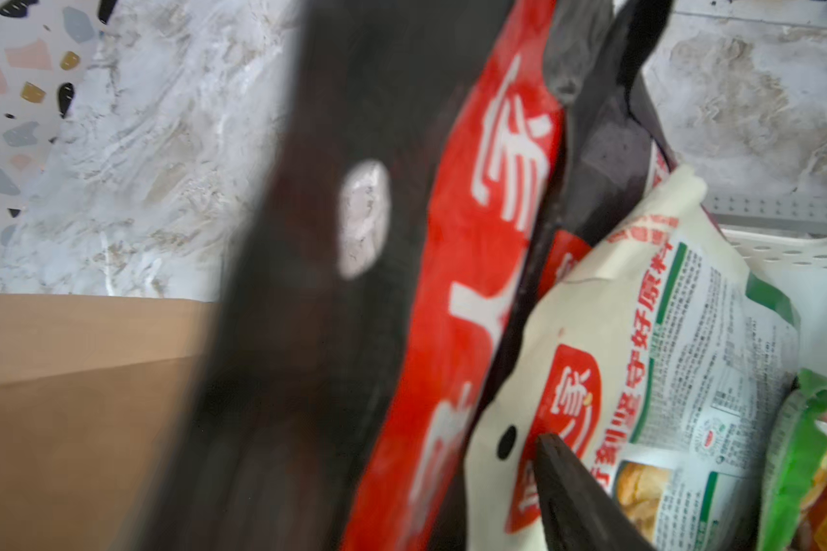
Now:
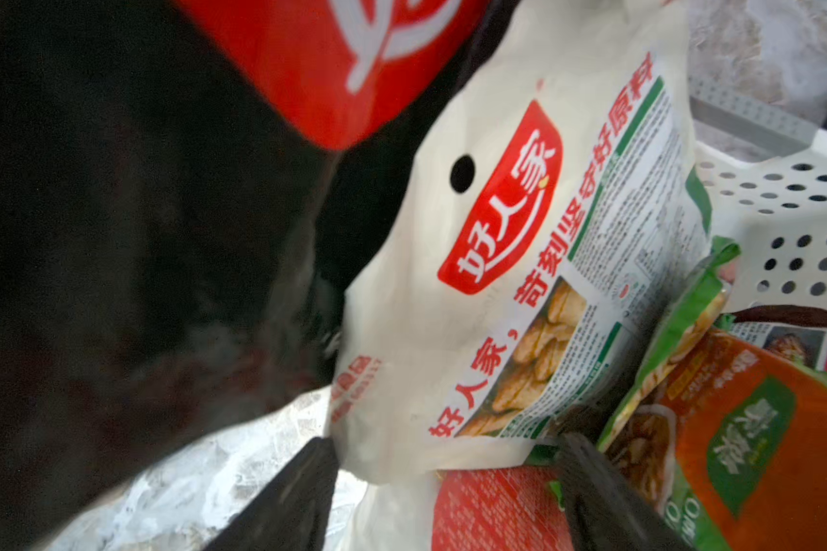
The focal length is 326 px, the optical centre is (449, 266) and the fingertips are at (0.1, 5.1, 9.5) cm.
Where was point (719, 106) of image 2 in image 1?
[746, 214]
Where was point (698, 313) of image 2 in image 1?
[813, 468]
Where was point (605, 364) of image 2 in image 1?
[713, 522]
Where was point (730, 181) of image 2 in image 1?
[799, 255]
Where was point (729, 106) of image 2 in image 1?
[757, 212]
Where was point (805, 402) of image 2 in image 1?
out of view
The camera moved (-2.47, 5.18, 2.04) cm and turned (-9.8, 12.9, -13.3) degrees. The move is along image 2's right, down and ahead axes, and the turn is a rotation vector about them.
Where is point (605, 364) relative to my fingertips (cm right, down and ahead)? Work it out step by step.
In image 1: (713, 522)
Lens distortion: small
Without the rotation = (713, 522) rotated by (9.8, -12.9, 13.3) degrees = (545, 454)
Disparity in y = 454 - 364 = 90 px
Pixels from centre = 454 - 266 = 188 px
Depth = (focal length * move down - pixels from centre * move ahead) / disparity = (326 * 5.18 - 188 * 2.04) / 90 = (1688.68 - 383.52) / 90 = 1305.16 / 90 = 14.5 cm
Right of the camera: about 7.0 cm
Down from the camera: about 4.1 cm
From the fingertips = (right, down, depth) - fingertips = (7.0, 4.1, 14.5) - (0.1, 5.1, 9.5) = (6.9, -1.0, 5.0) cm
Between the fingers? no
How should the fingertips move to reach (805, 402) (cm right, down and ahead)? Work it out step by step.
In image 1: out of view, so can't triangulate
Estimated depth: about 11.0 cm
Right of the camera: about 12.1 cm
Down from the camera: about 4.3 cm
From the fingertips = (right, down, depth) - fingertips = (12.1, 4.3, 11.0) - (0.1, 5.1, 9.5) = (12.0, -0.8, 1.5) cm
Between the fingers? no
